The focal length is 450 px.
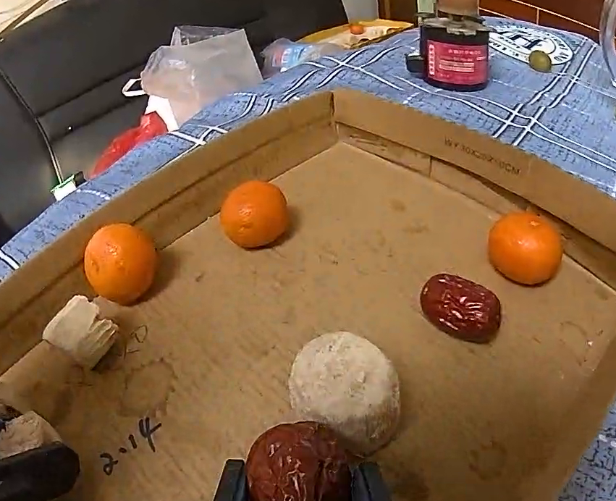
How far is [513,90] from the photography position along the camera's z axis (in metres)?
0.339

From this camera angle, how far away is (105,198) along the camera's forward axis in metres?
0.259

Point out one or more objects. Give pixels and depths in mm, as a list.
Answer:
- cardboard tray (579,199): 171 mm

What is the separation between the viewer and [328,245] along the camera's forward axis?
0.207m

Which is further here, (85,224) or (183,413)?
(85,224)

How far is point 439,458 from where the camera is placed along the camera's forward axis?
0.418 ft

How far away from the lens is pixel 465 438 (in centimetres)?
13.1

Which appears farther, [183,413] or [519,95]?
[519,95]

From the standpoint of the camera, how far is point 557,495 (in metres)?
0.083

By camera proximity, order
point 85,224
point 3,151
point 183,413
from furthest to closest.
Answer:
point 3,151 → point 85,224 → point 183,413

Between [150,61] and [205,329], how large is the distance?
61.6 centimetres

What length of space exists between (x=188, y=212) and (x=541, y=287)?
0.577 ft

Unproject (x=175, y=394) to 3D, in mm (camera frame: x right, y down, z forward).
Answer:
(-50, 53, 155)

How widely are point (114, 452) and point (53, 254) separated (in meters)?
0.101

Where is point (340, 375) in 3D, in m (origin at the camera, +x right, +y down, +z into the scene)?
(0.009, 0.035, 0.120)

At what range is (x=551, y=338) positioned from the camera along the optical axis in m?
0.157

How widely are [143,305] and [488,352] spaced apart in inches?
5.89

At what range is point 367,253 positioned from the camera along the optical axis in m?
0.201
